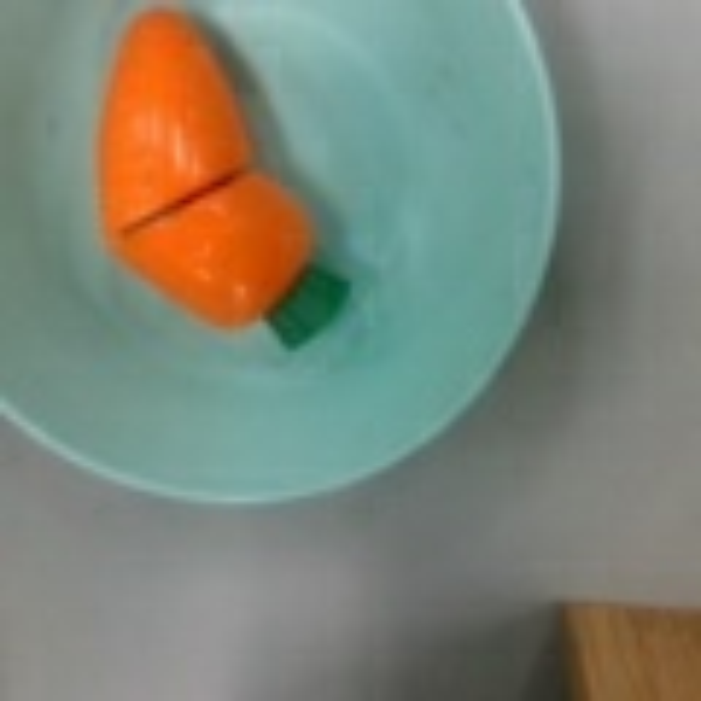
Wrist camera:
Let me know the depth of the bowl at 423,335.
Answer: Approx. 20.3 cm
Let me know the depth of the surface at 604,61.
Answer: Approx. 19.8 cm
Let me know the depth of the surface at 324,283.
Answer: Approx. 20.0 cm
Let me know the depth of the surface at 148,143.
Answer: Approx. 18.4 cm
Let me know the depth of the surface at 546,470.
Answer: Approx. 23.0 cm
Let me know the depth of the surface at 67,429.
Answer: Approx. 18.6 cm
